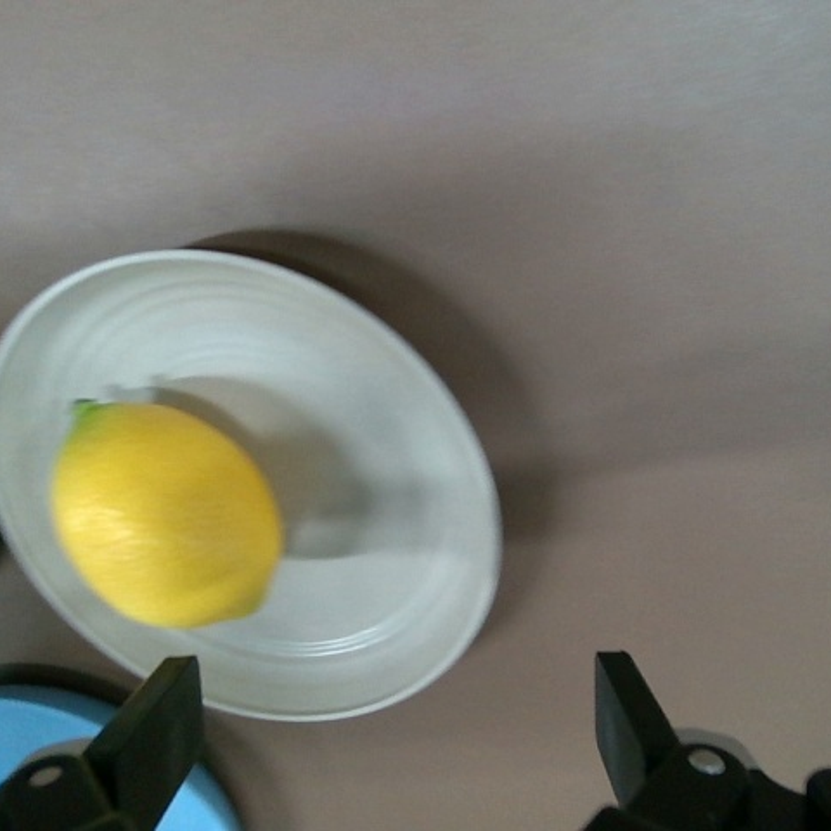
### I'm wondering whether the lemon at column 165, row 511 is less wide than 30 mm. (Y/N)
N

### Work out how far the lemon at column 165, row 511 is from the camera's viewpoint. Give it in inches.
The lemon at column 165, row 511 sits about 8.6 in away.

